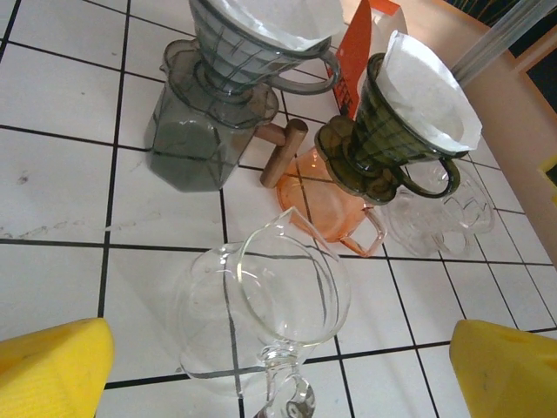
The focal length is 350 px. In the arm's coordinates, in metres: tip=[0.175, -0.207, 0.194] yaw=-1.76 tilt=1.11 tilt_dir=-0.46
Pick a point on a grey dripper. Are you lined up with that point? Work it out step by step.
Grey dripper: pixel (252, 39)
Going straight down, the gripper lands at: (148, 395)
Gap right in the picture: about -0.010 m (measured parallel to the ground, though from here the point appears right of the landing spot)
Gap up in the picture: about 0.162 m
Picture right, in the arm's axes = (cos(yaw), sin(yaw)) = (cos(-1.76), sin(-1.76)) = (-0.188, -0.982)
Picture up, in the arm's axes = (-sin(yaw), cos(yaw)) = (0.982, -0.188)
Move = gap right * picture right + gap up * picture up = -0.010 * (-0.188, -0.982) + 0.162 * (0.982, -0.188) = (0.161, -0.021) m
Goal = tip + move = (0.175, -0.207) + (0.161, -0.021) = (0.336, -0.228) m
Distance to move = sqrt(0.161^2 + (-0.021)^2) = 0.162 m
Lined up (within 0.02 m)? 0.162 >= 0.02, so no
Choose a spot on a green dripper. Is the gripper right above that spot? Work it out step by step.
Green dripper: pixel (387, 144)
Going straight down, the gripper lands at: (148, 395)
Gap right in the picture: about 0.115 m
Gap up in the picture: about 0.161 m
Picture right, in the arm's axes = (cos(yaw), sin(yaw)) = (cos(-1.76), sin(-1.76)) = (-0.188, -0.982)
Picture up, in the arm's axes = (-sin(yaw), cos(yaw)) = (0.982, -0.188)
Move = gap right * picture right + gap up * picture up = 0.115 * (-0.188, -0.982) + 0.161 * (0.982, -0.188) = (0.136, -0.143) m
Goal = tip + move = (0.175, -0.207) + (0.136, -0.143) = (0.311, -0.350) m
Distance to move = sqrt(0.136^2 + (-0.143)^2) = 0.197 m
Lined up (within 0.02 m)? 0.197 >= 0.02, so no
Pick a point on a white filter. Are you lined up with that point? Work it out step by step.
White filter: pixel (431, 87)
Going straight down, the gripper lands at: (148, 395)
Gap right in the picture: about 0.151 m
Gap up in the picture: about 0.220 m
Picture right, in the arm's axes = (cos(yaw), sin(yaw)) = (cos(-1.76), sin(-1.76)) = (-0.188, -0.982)
Picture up, in the arm's axes = (-sin(yaw), cos(yaw)) = (0.982, -0.188)
Move = gap right * picture right + gap up * picture up = 0.151 * (-0.188, -0.982) + 0.220 * (0.982, -0.188) = (0.188, -0.190) m
Goal = tip + move = (0.175, -0.207) + (0.188, -0.190) = (0.363, -0.397) m
Distance to move = sqrt(0.188^2 + (-0.190)^2) = 0.267 m
Lined up (within 0.02 m)? 0.267 >= 0.02, so no
